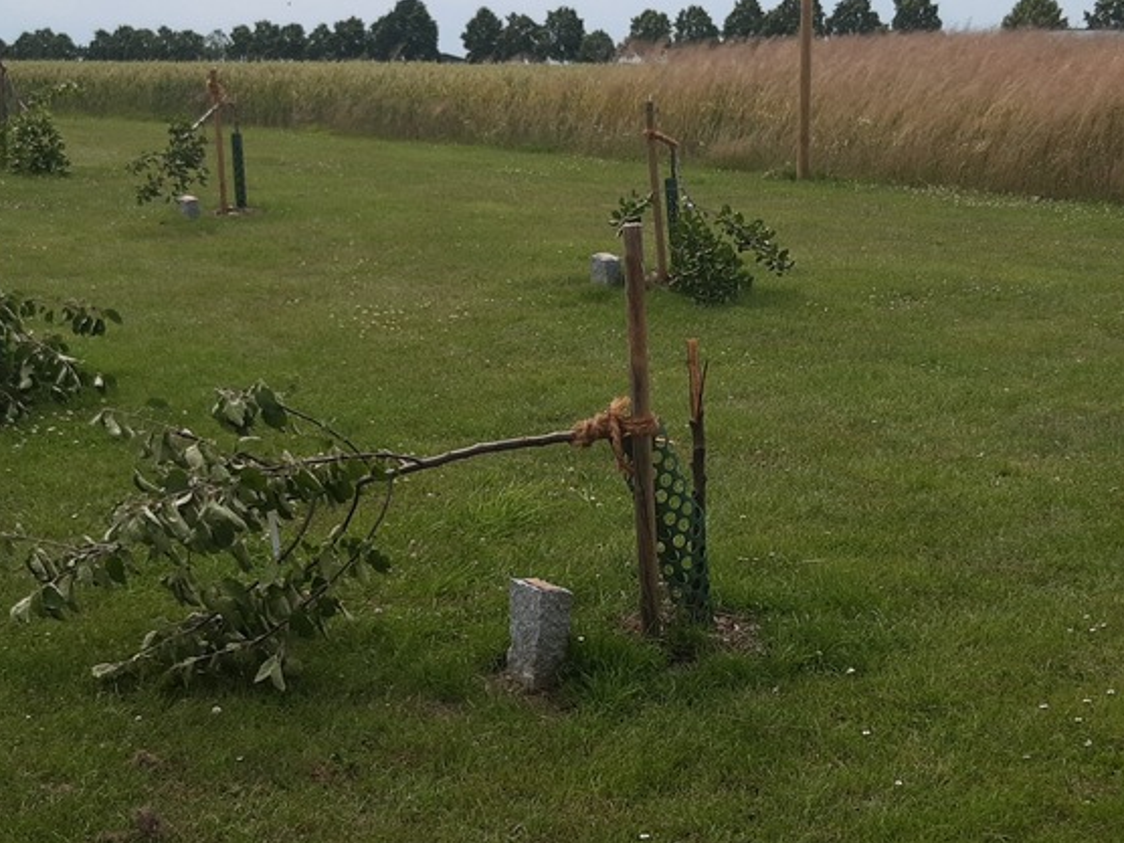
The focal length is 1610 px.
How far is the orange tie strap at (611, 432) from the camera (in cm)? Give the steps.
Endpoints: (570, 430), (633, 469)
Physical size ≈ 23.2 cm
Size in the image = √((633 - 570)² + (469 - 430)²) = 74 px
Distance = focal length × physical size / size in the image = 1610 × 23.2 / 74 = 504.8 cm
